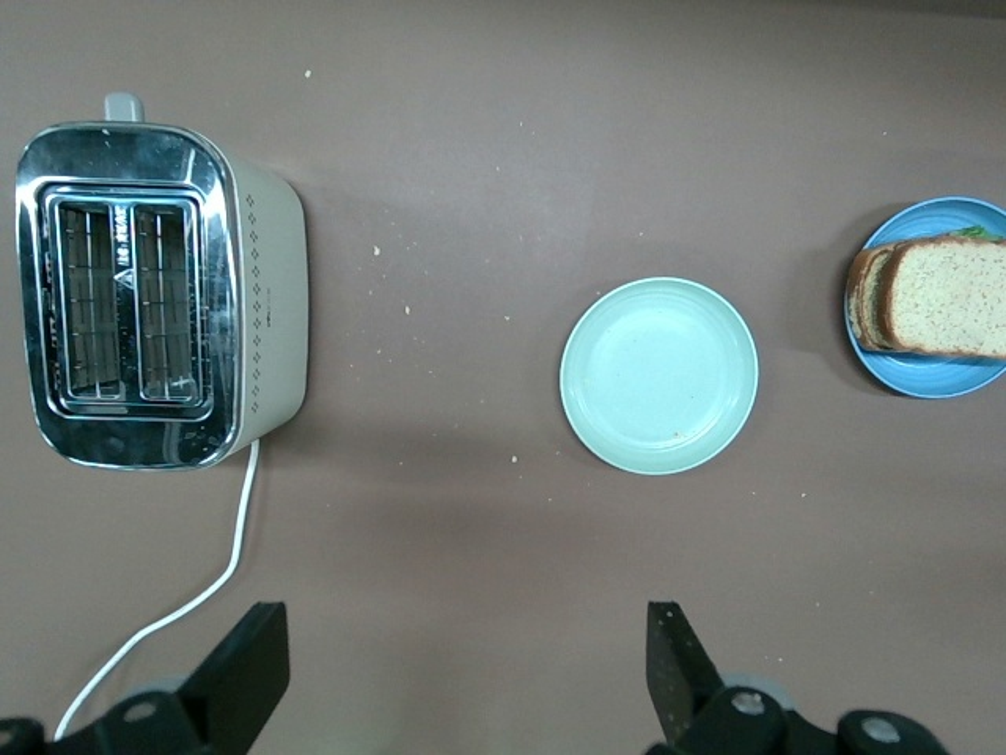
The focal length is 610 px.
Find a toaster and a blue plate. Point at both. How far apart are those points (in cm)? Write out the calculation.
Toaster: pixel (162, 247), depth ≈ 44.3 cm
Blue plate: pixel (657, 373), depth ≈ 61.7 cm
Difference in the image plane ≈ 41.4 cm
Depth difference = 61.7 - 44.3 = 17.4 cm
Total distance = sqrt(difference in the image plane^2 + depth difference^2) = sqrt(41.4^2 + 17.4^2) = 44.9 cm
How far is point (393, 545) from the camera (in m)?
0.646
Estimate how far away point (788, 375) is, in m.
0.629
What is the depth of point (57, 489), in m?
0.630
